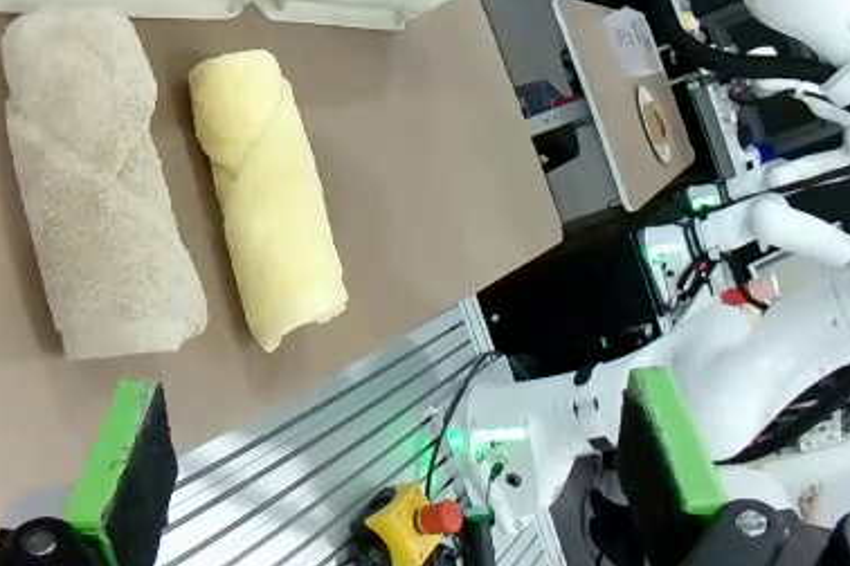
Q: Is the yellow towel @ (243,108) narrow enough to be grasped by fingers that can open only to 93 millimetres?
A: yes
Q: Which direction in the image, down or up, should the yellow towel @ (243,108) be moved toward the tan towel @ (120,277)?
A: down
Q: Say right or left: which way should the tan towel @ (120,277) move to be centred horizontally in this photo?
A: right
